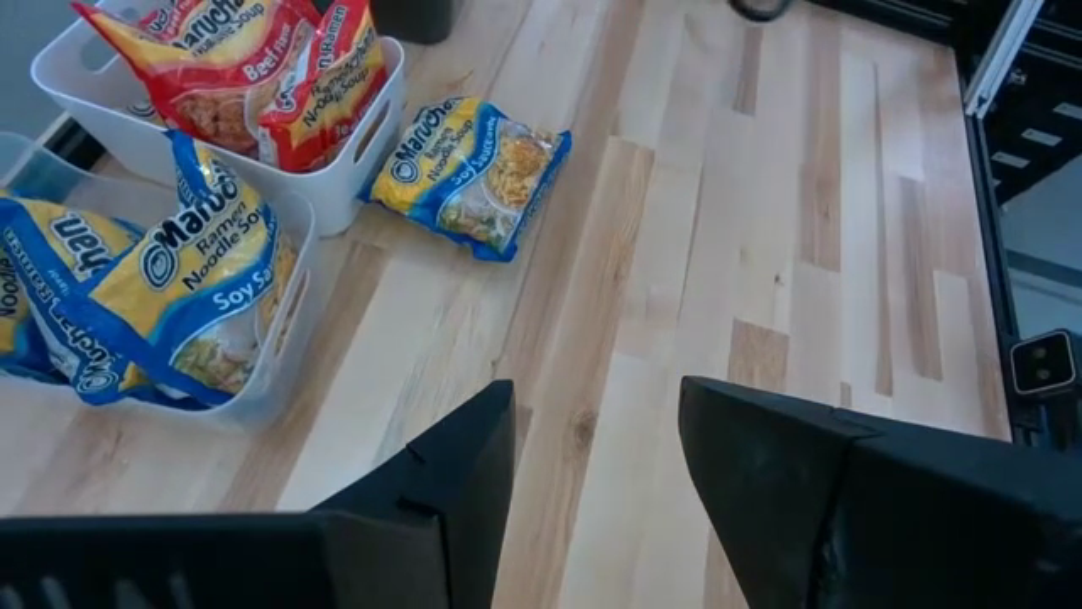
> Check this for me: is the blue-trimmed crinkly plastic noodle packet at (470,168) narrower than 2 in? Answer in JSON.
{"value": false}
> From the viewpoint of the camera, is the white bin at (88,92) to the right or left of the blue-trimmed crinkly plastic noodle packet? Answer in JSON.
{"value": "left"}
